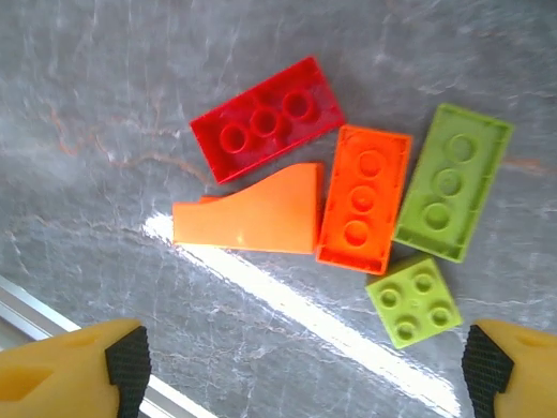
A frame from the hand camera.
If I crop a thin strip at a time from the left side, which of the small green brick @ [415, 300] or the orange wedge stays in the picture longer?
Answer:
The small green brick
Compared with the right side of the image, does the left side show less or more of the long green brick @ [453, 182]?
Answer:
Less
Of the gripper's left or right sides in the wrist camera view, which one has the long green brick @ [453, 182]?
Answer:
Right
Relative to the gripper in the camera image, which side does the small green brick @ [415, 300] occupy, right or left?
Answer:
Right
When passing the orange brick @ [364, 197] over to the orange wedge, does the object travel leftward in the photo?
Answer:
Yes
